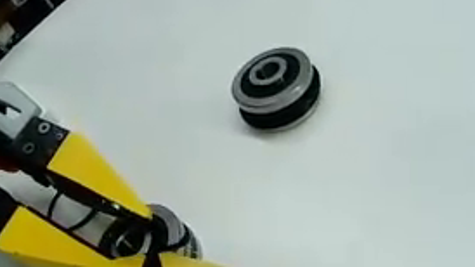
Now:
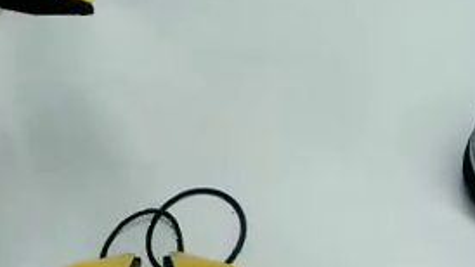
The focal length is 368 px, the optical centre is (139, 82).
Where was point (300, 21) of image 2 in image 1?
[147, 57]
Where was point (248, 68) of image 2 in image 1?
[111, 98]
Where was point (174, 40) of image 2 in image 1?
[67, 96]
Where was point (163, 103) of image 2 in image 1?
hidden
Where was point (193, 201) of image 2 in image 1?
hidden
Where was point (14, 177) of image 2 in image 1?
out of view
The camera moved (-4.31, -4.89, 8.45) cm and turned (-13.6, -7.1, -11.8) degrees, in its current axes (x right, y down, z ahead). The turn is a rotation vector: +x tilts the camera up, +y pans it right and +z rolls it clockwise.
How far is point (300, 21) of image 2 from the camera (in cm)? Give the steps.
Match in image 1: (147, 57)
Lens distortion: too large to triangulate
Depth by eye ≈ 20.8 cm
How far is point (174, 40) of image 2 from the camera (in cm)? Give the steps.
Match in image 1: (67, 96)
Lens distortion: small
With the camera's turn undone = (67, 96) rotated by (13.6, 7.1, 11.8) degrees = (120, -2)
Disparity in x = 120 − 174 = -54 px
Pixels from centre = 120 − 139 = -19 px
Depth = (focal length × move right − pixels from centre × move ahead) / disparity = (368 × (-4.31) − (-19) × 8.45) / (-54) = (-1586.08 − (-160.55)) / (-54) = -1425.53 / (-54) = 26.4 cm
